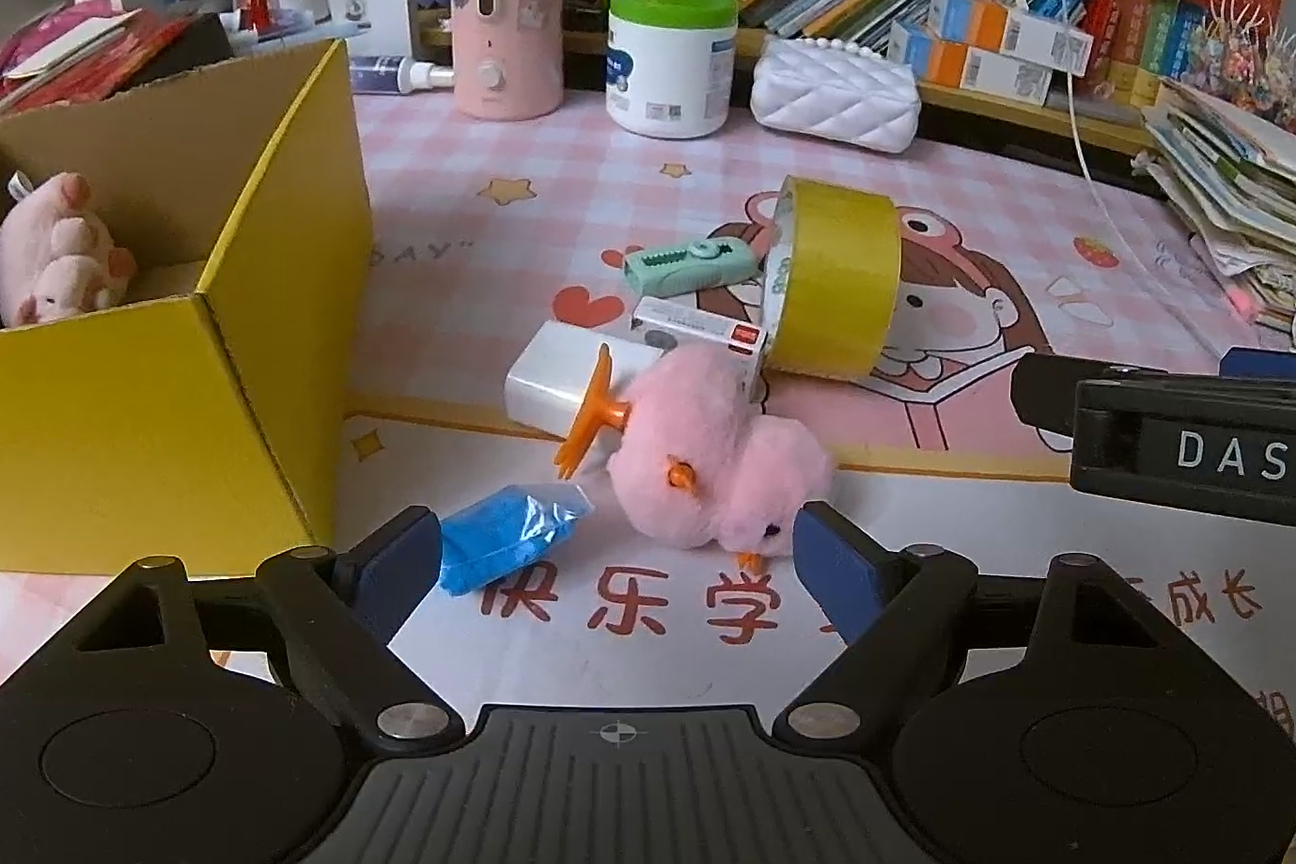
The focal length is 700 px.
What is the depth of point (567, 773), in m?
0.053
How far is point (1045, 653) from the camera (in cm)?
6.4
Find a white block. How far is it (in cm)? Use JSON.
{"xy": [553, 375], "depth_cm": 25.8}
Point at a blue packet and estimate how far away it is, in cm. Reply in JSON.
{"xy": [507, 533], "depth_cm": 20.3}
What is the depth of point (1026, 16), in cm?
46.8
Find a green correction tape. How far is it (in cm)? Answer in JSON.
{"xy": [690, 266], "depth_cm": 33.5}
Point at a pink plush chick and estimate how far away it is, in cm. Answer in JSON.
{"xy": [713, 460], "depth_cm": 20.6}
